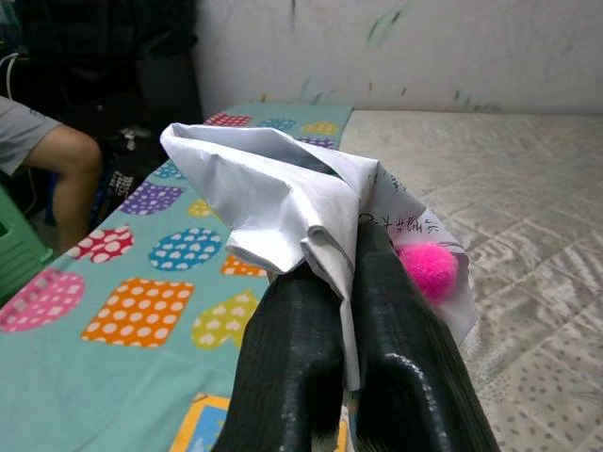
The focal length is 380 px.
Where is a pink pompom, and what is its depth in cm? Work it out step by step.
Position in the image: (430, 269)
Opposite edges: (416, 244), (451, 293)
Size in pixels = sqrt((451 - 416)^2 + (293 - 244)^2) = 60 px
Actual size ≈ 1.6 cm
Distance = focal length * actual size / size in pixels = 380 * 1.6 / 60 = 10.1 cm
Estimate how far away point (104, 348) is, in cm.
52.3
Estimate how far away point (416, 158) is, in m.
1.002
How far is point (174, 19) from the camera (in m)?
1.089
